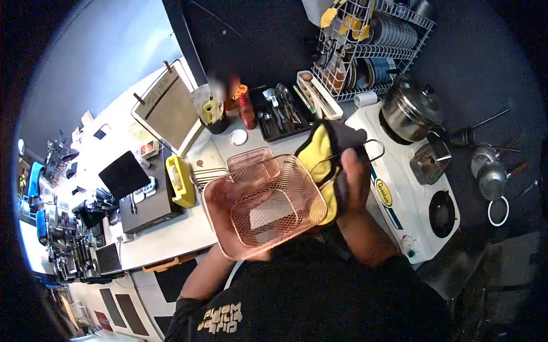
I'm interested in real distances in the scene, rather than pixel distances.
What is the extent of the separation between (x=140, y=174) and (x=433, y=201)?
1.171 metres

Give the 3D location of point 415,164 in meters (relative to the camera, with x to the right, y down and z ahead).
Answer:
(0.517, -0.057, 0.561)

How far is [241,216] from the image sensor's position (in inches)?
10.26

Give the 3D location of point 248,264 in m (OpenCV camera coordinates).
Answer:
(-0.066, 0.149, 0.278)

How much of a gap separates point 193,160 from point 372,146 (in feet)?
2.468

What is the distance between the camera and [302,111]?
2.469 feet

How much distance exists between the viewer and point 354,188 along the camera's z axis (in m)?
0.207

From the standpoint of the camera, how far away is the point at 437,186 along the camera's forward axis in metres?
0.581

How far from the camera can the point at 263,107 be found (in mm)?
747

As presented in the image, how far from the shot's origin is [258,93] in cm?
76.3

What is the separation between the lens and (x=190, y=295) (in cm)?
27.4

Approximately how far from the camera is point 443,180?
58.0 cm

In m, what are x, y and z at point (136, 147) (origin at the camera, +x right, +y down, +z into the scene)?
(-0.665, -0.142, 0.557)

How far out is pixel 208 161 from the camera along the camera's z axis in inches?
26.63

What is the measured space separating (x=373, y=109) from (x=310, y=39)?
589 millimetres
